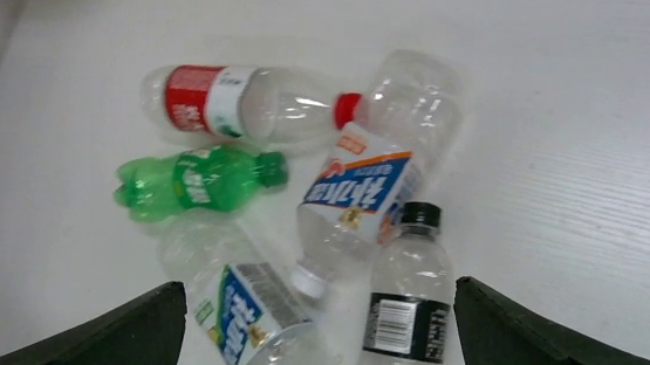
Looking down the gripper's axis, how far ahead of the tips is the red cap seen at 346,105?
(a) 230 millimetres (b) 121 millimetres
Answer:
(a) 230 millimetres
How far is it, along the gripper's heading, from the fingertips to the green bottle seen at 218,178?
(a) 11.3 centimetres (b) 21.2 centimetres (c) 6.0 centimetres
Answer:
(b) 21.2 centimetres
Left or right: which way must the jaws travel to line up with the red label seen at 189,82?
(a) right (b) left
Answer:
(b) left
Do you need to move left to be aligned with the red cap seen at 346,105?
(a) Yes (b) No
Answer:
(b) No
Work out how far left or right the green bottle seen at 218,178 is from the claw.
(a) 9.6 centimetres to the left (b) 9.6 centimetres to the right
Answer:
(a) 9.6 centimetres to the left
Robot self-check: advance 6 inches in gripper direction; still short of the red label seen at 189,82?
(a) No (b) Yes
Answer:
(b) Yes
